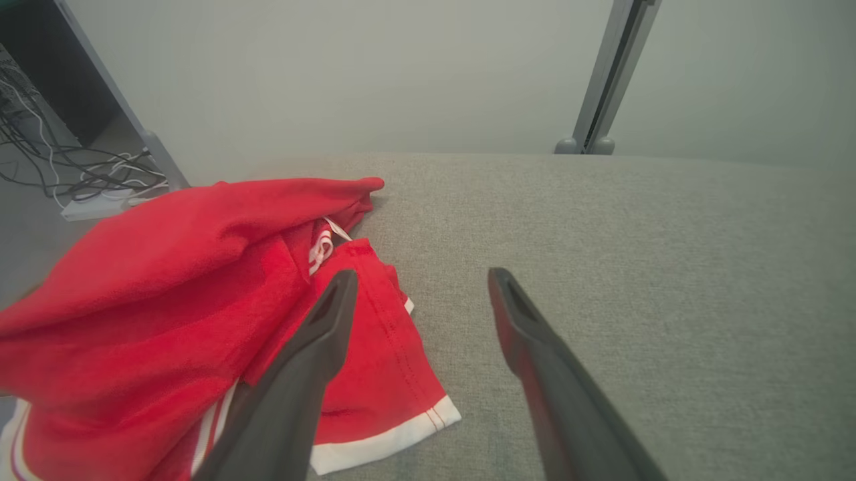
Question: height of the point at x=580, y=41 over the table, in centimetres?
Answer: approx. 4.0 cm

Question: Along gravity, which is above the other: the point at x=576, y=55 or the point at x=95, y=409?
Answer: the point at x=95, y=409

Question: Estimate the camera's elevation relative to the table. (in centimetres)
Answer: approx. 21.0 cm

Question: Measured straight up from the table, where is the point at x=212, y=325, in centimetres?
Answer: approx. 5.7 cm

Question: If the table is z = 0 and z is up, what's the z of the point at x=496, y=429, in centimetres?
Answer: approx. 0.0 cm

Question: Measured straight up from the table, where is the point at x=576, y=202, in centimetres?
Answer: approx. 0.0 cm

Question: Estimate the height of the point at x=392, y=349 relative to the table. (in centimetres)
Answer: approx. 2.9 cm

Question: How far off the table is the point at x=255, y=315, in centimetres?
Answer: approx. 5.2 cm

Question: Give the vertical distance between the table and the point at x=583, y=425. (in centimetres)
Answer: approx. 14.6 cm

